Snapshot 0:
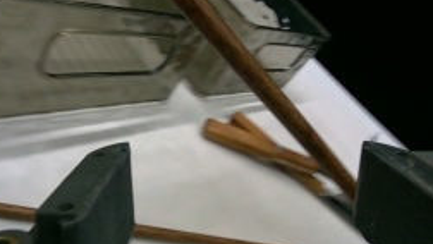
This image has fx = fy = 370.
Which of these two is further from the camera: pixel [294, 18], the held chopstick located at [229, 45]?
Pixel [294, 18]
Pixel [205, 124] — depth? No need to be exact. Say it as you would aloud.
Two hundred eighty-seven millimetres
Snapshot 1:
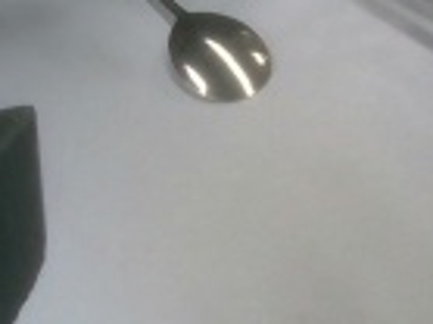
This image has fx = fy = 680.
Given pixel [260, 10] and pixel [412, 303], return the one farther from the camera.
Pixel [260, 10]
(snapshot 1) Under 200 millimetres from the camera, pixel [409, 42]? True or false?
False
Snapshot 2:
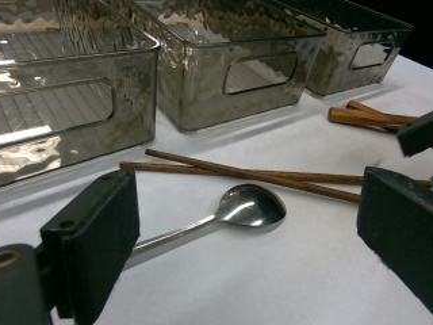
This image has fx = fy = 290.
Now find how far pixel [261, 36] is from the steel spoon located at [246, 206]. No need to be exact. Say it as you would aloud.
Two hundred forty-four millimetres
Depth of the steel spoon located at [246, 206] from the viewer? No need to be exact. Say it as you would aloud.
One hundred ninety-three millimetres
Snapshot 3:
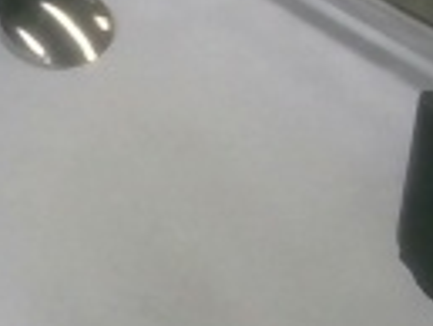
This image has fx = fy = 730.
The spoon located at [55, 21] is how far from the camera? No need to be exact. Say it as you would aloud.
Two hundred sixty-four millimetres
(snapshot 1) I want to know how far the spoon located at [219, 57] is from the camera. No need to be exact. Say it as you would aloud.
Two hundred seventy-four millimetres
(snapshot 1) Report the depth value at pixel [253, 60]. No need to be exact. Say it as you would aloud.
Two hundred seventy-two millimetres
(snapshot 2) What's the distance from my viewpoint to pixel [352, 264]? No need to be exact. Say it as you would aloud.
One hundred seventy-six millimetres
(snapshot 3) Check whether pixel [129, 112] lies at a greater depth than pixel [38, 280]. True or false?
True
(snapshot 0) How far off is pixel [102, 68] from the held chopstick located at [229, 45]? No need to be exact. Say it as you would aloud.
One hundred ninety-one millimetres
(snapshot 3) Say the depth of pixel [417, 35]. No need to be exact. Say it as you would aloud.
Two hundred fifty-nine millimetres
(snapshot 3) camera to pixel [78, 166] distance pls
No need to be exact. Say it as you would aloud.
Two hundred twenty-seven millimetres
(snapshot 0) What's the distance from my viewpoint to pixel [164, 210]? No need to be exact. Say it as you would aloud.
Two hundred fourteen millimetres
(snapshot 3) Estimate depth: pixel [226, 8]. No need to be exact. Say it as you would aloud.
Two hundred seventy-one millimetres
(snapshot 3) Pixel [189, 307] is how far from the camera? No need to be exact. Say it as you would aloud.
One hundred ninety-nine millimetres
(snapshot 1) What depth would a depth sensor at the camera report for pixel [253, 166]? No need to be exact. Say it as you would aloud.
Two hundred thirty-nine millimetres
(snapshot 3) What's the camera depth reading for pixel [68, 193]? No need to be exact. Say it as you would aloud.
Two hundred twenty-one millimetres
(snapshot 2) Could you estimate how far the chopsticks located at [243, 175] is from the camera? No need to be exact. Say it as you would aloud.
Two hundred eighteen millimetres
